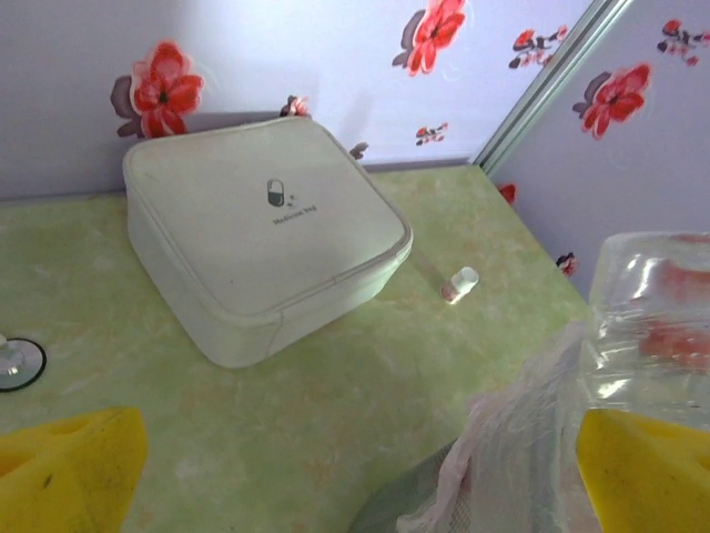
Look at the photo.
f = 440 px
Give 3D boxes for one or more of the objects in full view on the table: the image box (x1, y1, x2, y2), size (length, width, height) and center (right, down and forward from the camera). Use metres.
small glass vial: [440, 266, 479, 304], [0.028, 0.022, 0.051], [0.134, 0.027, 0.572] m

